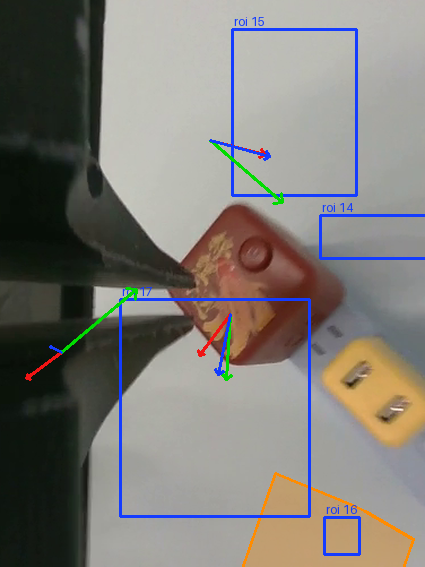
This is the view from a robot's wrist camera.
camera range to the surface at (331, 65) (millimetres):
277
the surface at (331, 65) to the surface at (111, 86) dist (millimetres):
165
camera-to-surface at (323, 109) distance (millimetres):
275
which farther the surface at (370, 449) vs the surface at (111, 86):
surface at (111, 86)
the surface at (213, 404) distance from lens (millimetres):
275
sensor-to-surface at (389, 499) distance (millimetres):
231
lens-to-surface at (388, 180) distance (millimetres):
255
